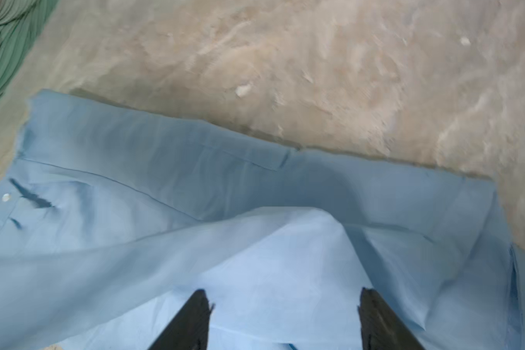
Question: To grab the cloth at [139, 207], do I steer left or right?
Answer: Left

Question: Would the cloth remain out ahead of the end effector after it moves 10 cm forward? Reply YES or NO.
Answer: YES

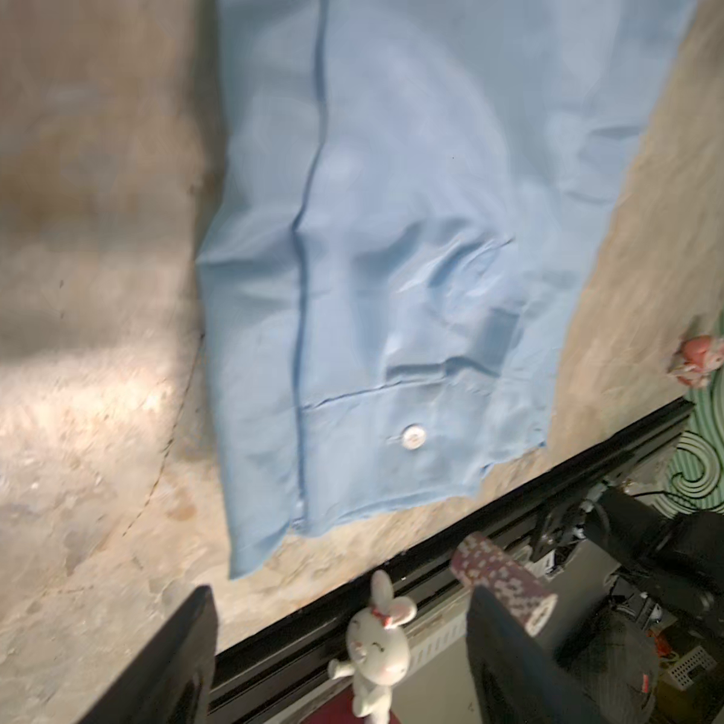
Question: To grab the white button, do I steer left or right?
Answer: Right

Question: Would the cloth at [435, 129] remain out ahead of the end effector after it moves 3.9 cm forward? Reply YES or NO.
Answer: YES

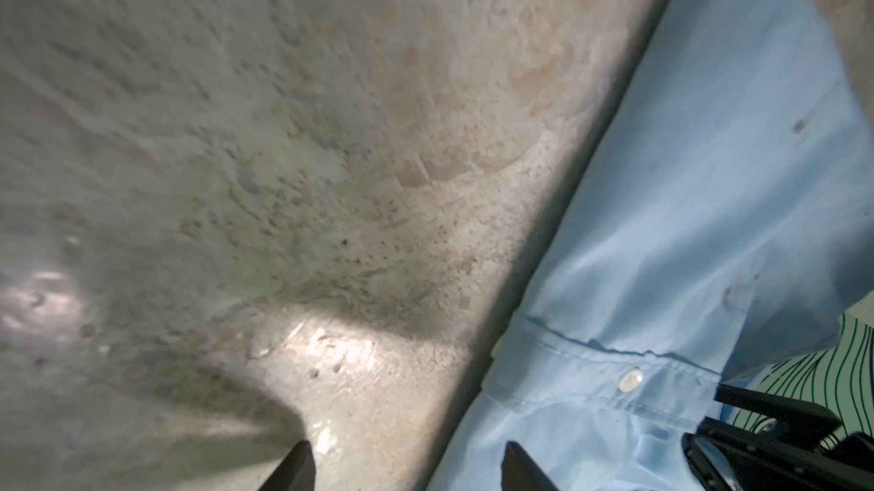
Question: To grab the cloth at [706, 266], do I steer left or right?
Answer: Right

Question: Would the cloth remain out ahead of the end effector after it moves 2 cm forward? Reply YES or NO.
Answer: YES

